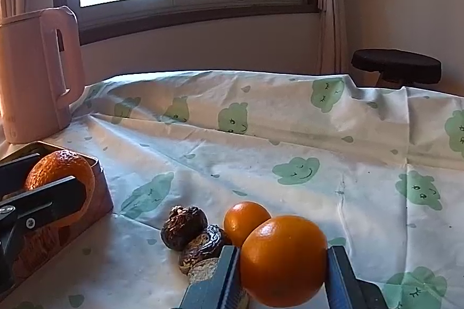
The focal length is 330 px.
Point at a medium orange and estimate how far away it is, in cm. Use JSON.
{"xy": [283, 266], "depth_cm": 10.9}
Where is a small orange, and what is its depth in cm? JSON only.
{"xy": [244, 221], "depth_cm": 22.2}
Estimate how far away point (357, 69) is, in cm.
237.4
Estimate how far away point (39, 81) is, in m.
0.409
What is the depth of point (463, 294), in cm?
18.1
